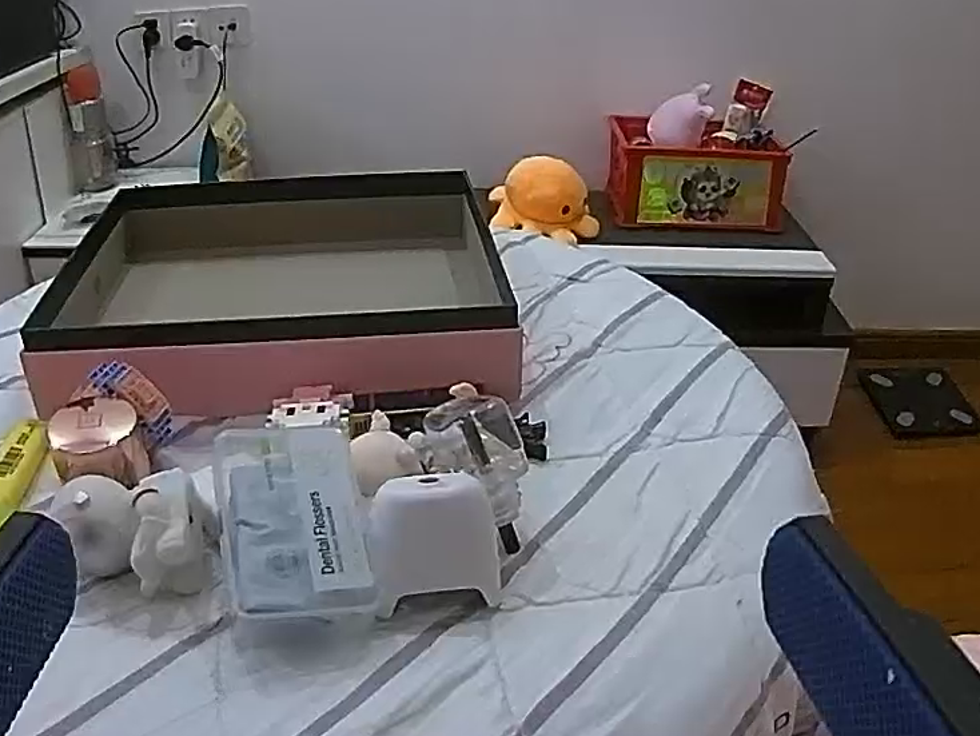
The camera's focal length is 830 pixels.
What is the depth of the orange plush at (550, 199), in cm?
145.5
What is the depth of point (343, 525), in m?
0.314
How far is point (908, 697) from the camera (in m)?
0.068
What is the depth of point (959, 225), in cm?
162.0
